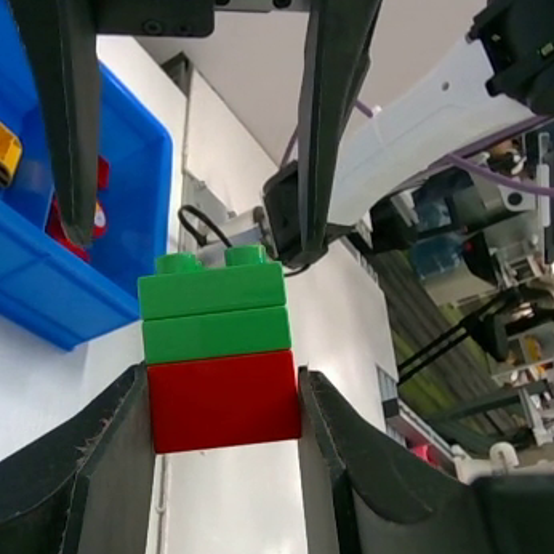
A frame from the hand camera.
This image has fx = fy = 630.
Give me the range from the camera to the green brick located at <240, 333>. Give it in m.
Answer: 0.135m, roughly.
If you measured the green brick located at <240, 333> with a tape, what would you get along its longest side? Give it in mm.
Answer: It measures roughly 31mm.
